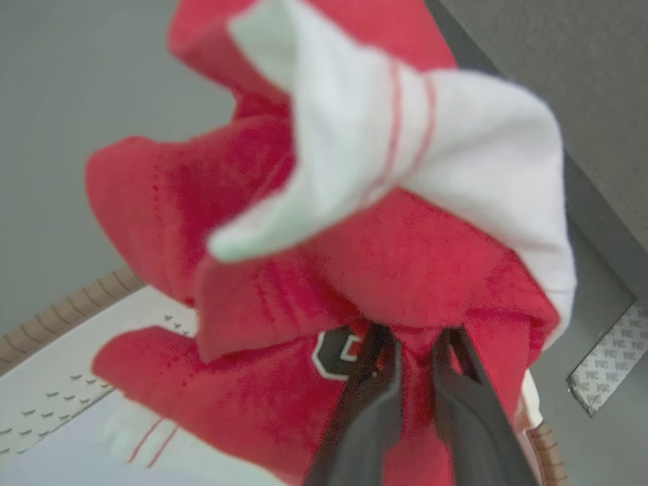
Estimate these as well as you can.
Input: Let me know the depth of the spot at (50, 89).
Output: 381 mm
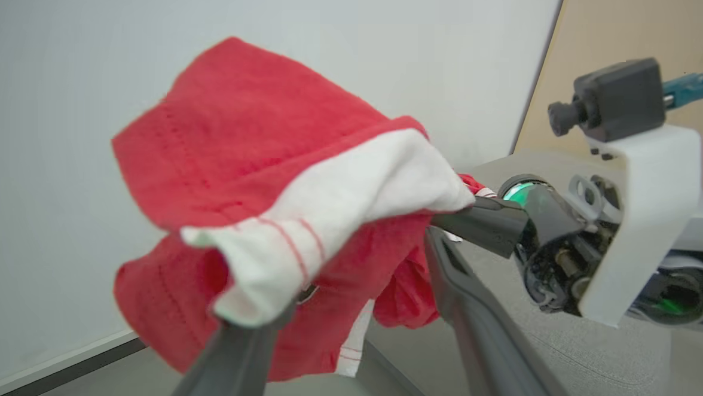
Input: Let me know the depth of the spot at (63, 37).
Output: 394 mm
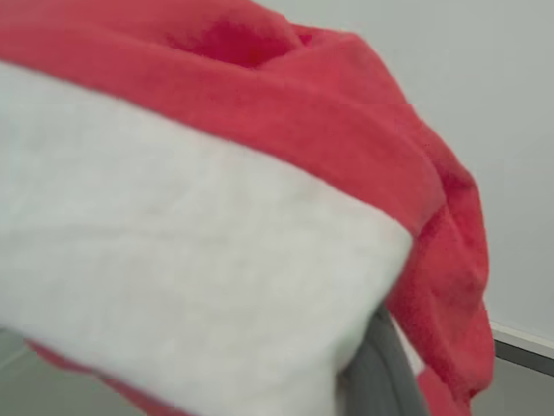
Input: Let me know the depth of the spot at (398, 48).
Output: 573 mm
